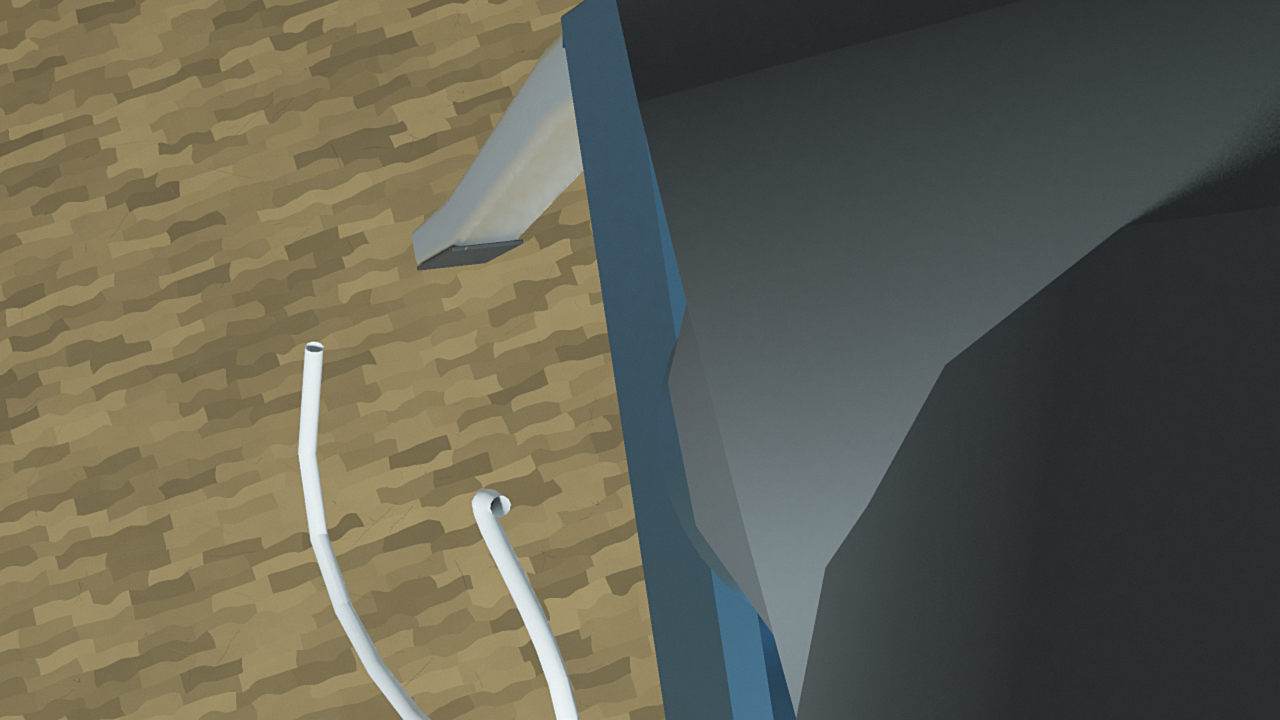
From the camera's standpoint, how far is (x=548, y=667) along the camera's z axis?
0.596 meters

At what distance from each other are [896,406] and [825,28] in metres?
0.040

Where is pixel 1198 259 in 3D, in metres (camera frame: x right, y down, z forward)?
(0.049, -0.009, 0.314)

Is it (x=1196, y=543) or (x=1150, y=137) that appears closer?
(x=1196, y=543)

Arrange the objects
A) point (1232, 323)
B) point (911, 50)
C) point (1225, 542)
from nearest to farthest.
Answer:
point (1225, 542), point (1232, 323), point (911, 50)

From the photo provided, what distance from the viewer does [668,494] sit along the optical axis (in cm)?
47.8

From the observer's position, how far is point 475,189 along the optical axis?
58.5 cm

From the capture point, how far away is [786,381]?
1.050 feet

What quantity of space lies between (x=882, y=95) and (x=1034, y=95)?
14 mm

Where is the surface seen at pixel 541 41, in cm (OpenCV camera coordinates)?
(-5.2, -16.8, 188.0)

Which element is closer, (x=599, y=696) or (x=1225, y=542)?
(x=1225, y=542)

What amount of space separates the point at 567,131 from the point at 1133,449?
26.3 centimetres

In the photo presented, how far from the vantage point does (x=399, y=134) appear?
6.118 feet

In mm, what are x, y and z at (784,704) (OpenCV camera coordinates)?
(19, 45, 463)

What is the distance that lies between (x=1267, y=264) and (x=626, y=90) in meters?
0.175

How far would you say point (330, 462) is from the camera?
176.6 centimetres

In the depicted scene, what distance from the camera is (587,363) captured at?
1770 mm

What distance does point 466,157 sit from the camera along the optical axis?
1849 mm

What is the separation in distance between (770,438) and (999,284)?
0.081ft

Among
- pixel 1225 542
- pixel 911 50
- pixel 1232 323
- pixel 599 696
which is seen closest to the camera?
pixel 1225 542

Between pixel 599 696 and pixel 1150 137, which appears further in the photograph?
pixel 599 696

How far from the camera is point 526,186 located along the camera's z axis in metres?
0.575
